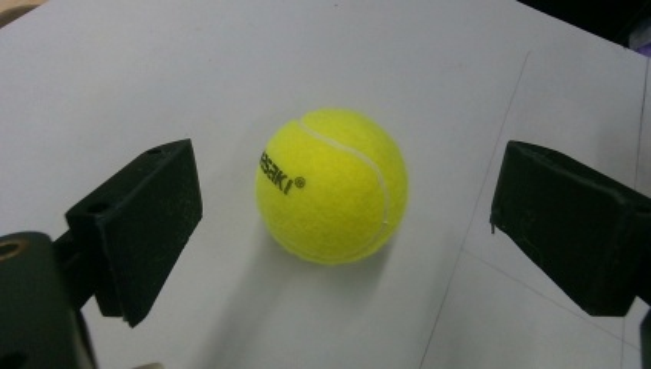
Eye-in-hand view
### Before I do anything, I need to know how wide the tennis ball @ (330, 186) is.
6.1 cm

